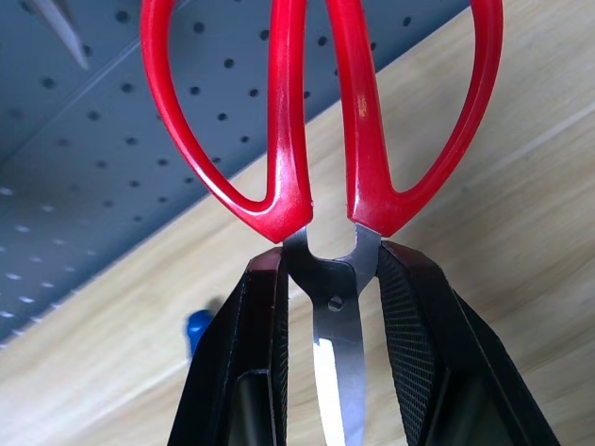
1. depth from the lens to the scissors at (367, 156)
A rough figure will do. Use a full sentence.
From the viewpoint of this photo, the scissors at (367, 156) is 9 cm away.
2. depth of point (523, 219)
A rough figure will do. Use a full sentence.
From the viewpoint of this photo, point (523, 219) is 17 cm away.
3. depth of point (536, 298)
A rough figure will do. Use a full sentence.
From the viewpoint of this photo, point (536, 298) is 15 cm away.
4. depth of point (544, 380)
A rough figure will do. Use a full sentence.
From the viewpoint of this photo, point (544, 380) is 14 cm away.
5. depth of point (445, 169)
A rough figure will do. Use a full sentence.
From the viewpoint of this photo, point (445, 169) is 9 cm away.
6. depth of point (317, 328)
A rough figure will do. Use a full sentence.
From the viewpoint of this photo, point (317, 328) is 10 cm away.
